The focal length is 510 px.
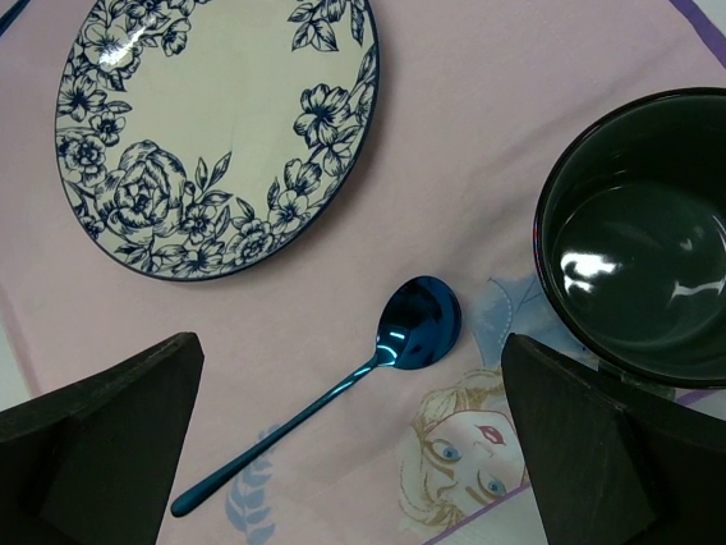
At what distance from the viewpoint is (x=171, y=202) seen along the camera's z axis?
302 mm

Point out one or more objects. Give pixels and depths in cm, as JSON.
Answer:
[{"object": "blue spoon", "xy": [417, 326], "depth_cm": 23.4}, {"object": "dark bowl", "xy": [644, 237], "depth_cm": 22.4}]

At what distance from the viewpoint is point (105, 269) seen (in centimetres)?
31.6

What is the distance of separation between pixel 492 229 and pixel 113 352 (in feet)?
0.784

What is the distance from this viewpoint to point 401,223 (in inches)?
10.28

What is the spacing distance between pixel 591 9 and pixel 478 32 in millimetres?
53

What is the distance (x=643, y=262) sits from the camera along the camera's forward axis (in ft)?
0.735

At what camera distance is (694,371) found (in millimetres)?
162

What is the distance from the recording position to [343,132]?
10.54 inches

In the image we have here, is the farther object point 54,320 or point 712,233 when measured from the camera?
point 54,320

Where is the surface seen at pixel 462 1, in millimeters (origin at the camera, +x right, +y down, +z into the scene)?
(52, -141, 263)

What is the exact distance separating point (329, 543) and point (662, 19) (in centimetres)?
30.2

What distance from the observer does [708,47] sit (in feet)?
0.752

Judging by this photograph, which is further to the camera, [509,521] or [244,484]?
[244,484]

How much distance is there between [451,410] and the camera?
247mm

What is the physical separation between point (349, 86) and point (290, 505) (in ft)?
0.743

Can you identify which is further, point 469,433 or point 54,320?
point 54,320

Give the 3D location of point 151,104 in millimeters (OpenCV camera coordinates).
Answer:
(-134, -107, 314)
